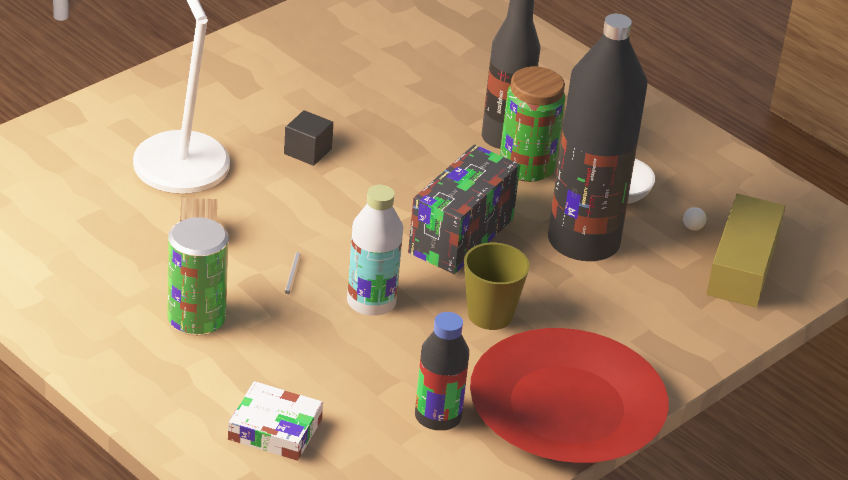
range to the jar at <533, 121> ... 2.8 m
lens-to-bottle at <375, 254> distance ... 2.6 m
the box at <463, 208> depth from viewpoint ... 2.7 m
line length the bottle at <375, 254> to the jar at <533, 121> ... 0.3 m
lens-to-spot at pixel <595, 180> distance ... 2.7 m
depth to the spot at pixel <529, 405> ... 2.5 m
far object the spot at pixel <525, 138> vs the spot at pixel <666, 62> ... The spot at pixel <666, 62>
camera-to-spot at pixel <157, 187> distance ... 2.8 m
